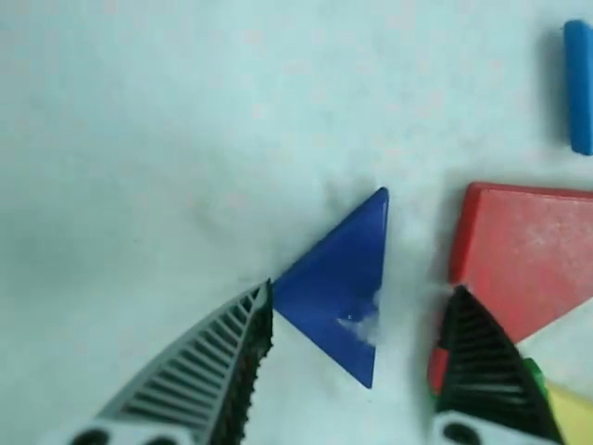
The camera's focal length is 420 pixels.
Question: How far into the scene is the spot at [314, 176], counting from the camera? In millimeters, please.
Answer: roughly 118 millimeters

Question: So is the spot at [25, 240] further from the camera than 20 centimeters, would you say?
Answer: no

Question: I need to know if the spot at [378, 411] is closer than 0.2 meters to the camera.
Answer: yes

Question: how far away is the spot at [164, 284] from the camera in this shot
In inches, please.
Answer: roughly 5.1 inches

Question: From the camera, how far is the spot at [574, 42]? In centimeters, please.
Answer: roughly 10.1 centimeters

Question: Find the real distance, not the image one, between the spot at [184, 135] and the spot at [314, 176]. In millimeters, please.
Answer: roughly 37 millimeters

